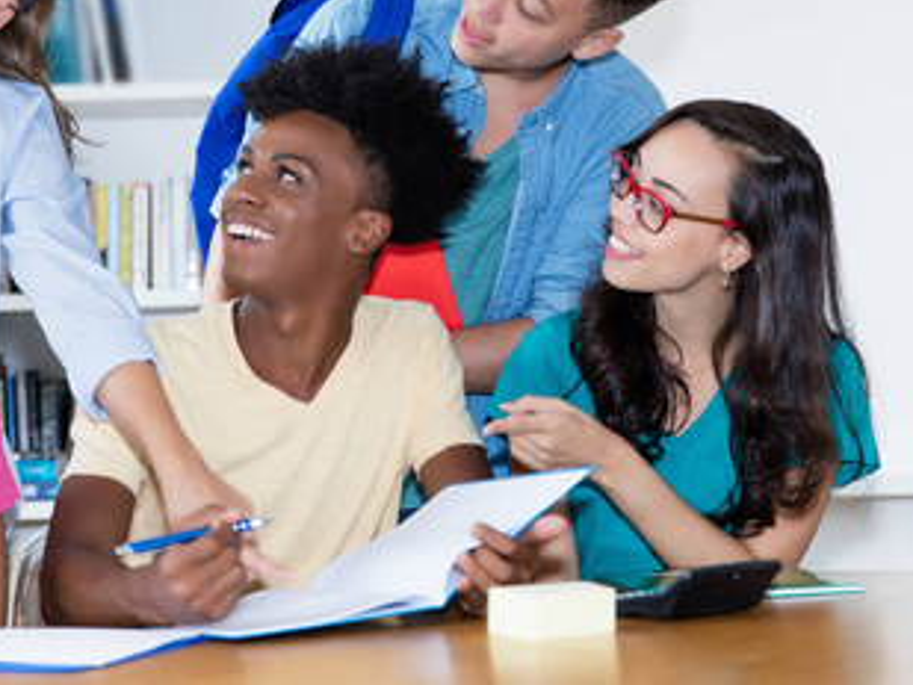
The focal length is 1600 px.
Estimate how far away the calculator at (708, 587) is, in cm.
145.1
